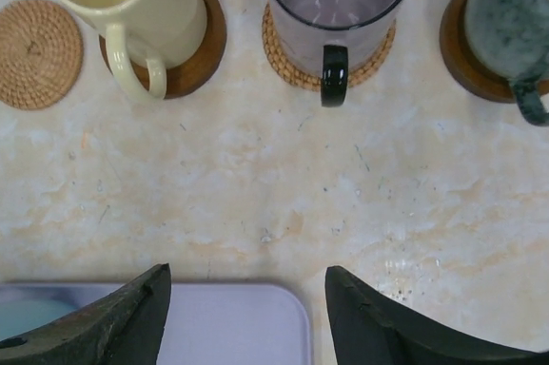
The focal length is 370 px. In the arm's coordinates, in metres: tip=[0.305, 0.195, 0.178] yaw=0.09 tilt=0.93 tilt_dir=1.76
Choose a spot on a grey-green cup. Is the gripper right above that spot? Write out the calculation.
Grey-green cup: pixel (515, 36)
Going straight down, the gripper lands at: (278, 259)
Error right in the picture ≈ 0.148 m
Error up in the picture ≈ 0.138 m
Picture right, in the arm's axes = (cos(yaw), sin(yaw)) = (cos(0.09), sin(0.09)) = (0.996, 0.090)
Picture up, in the arm's axes = (-sin(yaw), cos(yaw)) = (-0.090, 0.996)
Move = error right × picture right + error up × picture up = 0.148 × (0.996, 0.090) + 0.138 × (-0.090, 0.996) = (0.135, 0.151) m
Target = tip + move = (0.305, 0.195) + (0.135, 0.151) = (0.440, 0.346) m
Length of the move = √(0.135² + 0.151²) = 0.203 m
Lined up (within 0.02 m)? 0.203 ≥ 0.02, so no
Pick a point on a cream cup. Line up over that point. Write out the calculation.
Cream cup: pixel (148, 27)
Going straight down, the gripper lands at: (278, 259)
Error right in the picture ≈ -0.078 m
Error up in the picture ≈ 0.155 m
Picture right, in the arm's axes = (cos(yaw), sin(yaw)) = (cos(0.09), sin(0.09)) = (0.996, 0.090)
Picture up, in the arm's axes = (-sin(yaw), cos(yaw)) = (-0.090, 0.996)
Move = error right × picture right + error up × picture up = -0.078 × (0.996, 0.090) + 0.155 × (-0.090, 0.996) = (-0.092, 0.147) m
Target = tip + move = (0.305, 0.195) + (-0.092, 0.147) = (0.213, 0.342) m
Length of the move = √((-0.092)² + 0.147²) = 0.173 m
Lined up to begin with (within 0.02 m)? 0.173 ≥ 0.02, so no
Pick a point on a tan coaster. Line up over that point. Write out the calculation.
Tan coaster: pixel (31, 51)
Going straight down, the gripper lands at: (278, 259)
Error right in the picture ≈ -0.217 m
Error up in the picture ≈ 0.182 m
Picture right, in the arm's axes = (cos(yaw), sin(yaw)) = (cos(0.09), sin(0.09)) = (0.996, 0.090)
Picture up, in the arm's axes = (-sin(yaw), cos(yaw)) = (-0.090, 0.996)
Move = error right × picture right + error up × picture up = -0.217 × (0.996, 0.090) + 0.182 × (-0.090, 0.996) = (-0.233, 0.162) m
Target = tip + move = (0.305, 0.195) + (-0.233, 0.162) = (0.072, 0.357) m
Length of the move = √((-0.233)² + 0.162²) = 0.284 m
Lined up to begin with (within 0.02 m)? 0.284 ≥ 0.02, so no
